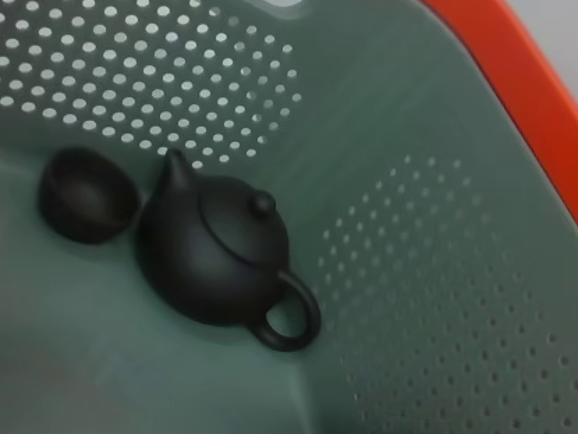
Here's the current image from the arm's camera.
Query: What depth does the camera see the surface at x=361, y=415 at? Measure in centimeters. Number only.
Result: 39
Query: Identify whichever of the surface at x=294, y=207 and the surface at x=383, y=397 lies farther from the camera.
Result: surface at x=294, y=207
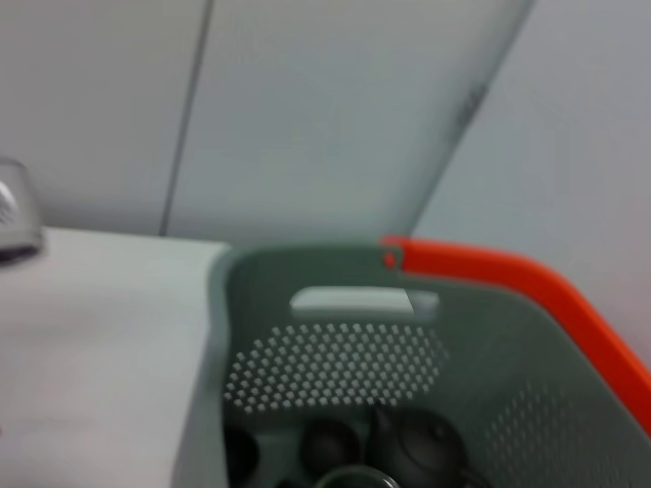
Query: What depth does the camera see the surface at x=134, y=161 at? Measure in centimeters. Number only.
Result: 57
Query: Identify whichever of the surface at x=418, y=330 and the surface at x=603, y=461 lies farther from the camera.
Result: surface at x=418, y=330
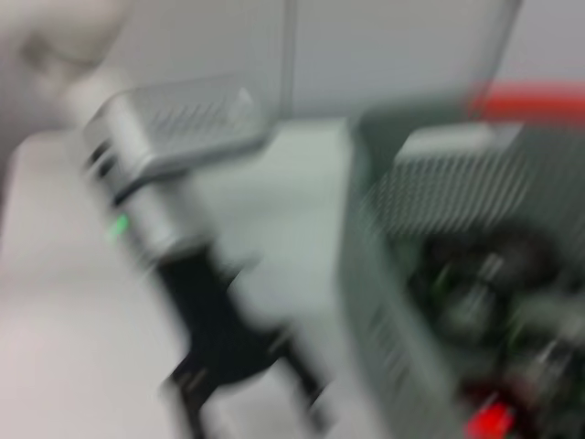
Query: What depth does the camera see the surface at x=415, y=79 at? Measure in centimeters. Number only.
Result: 74
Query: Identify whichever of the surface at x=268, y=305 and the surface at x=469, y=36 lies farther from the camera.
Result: surface at x=469, y=36
